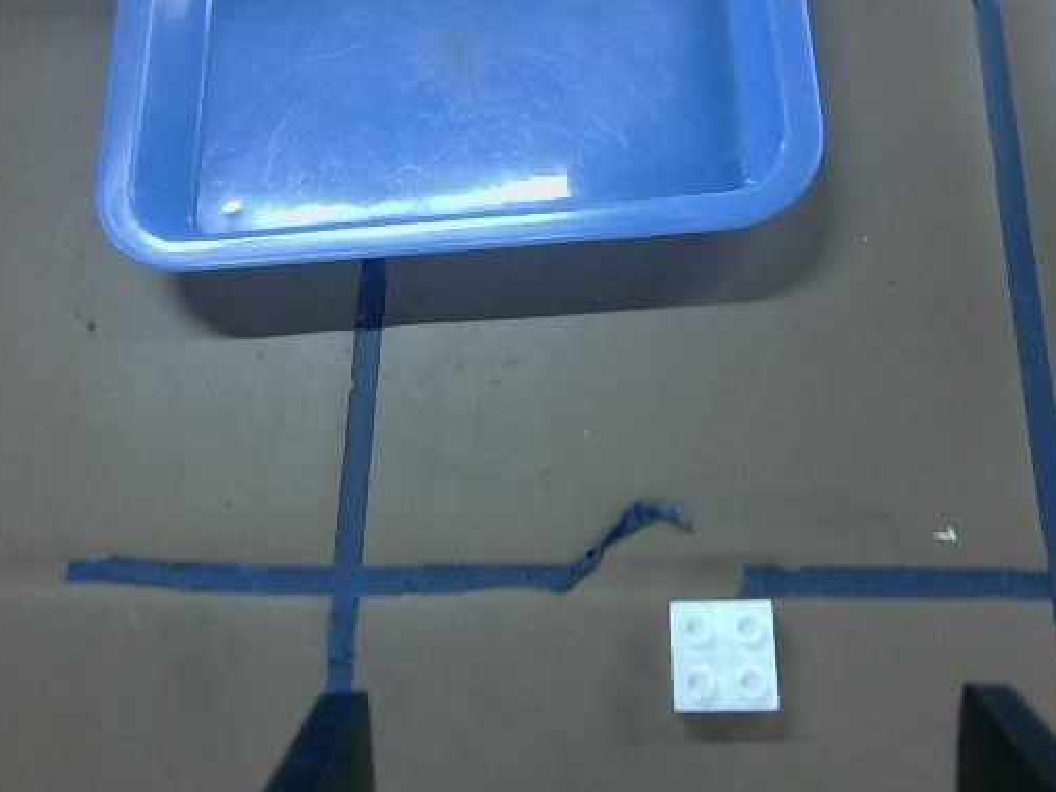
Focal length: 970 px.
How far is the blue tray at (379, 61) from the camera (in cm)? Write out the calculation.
Real size ≈ 26.6 cm
Opposite edges: (113, 67), (813, 67)
Size in the image = 813 - 113 = 700 px
Depth = focal length * real size / size in the image = 970 * 26.6 / 700 = 36.9 cm
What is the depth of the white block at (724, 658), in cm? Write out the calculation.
Real size ≈ 3.2 cm
Opposite edges: (723, 602), (725, 712)
Size in the image = sqrt((725 - 723)^2 + (712 - 602)^2) = 110 px
Depth = focal length * real size / size in the image = 970 * 3.2 / 110 = 28.2 cm
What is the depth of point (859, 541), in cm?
32.5
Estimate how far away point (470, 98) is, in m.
0.388
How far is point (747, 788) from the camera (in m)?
0.304
